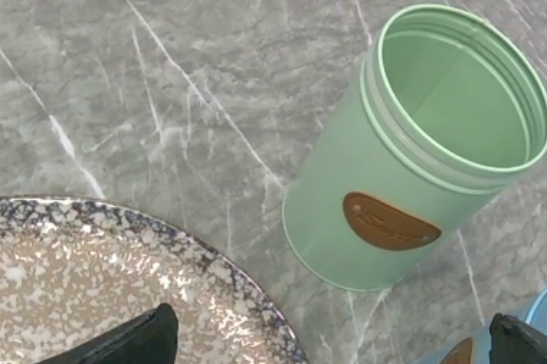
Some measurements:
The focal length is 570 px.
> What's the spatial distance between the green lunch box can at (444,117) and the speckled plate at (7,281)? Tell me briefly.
I get 0.273 m.
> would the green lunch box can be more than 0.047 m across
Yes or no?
Yes.
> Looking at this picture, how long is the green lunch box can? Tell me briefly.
I'd put the green lunch box can at 0.183 m.
